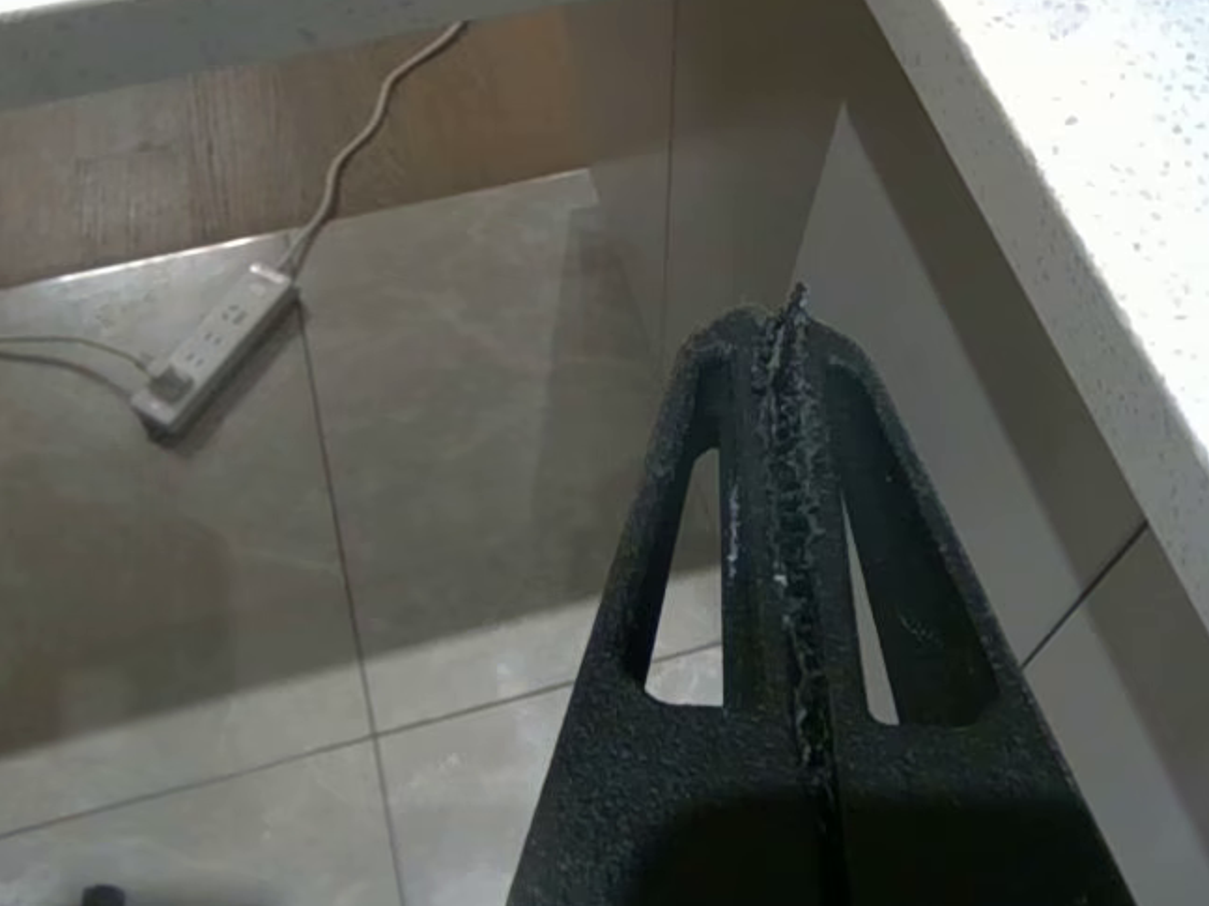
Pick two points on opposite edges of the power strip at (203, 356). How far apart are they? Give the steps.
Actual size ~ 21.7 cm
Edge pixels: (147, 425), (275, 270)
Size in pixels = sqrt((275 - 147)**2 + (425 - 270)**2) = 201 px
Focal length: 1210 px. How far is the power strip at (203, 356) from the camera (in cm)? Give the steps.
Depth = focal length * actual size / size in pixels = 1210 * 21.7 / 201 = 130.6 cm
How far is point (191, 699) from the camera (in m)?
1.100
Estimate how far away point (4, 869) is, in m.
1.022
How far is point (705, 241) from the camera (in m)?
0.878
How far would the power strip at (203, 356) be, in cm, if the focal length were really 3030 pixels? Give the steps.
Depth = focal length * actual size / size in pixels = 3030 * 21.7 / 201 = 327.1 cm
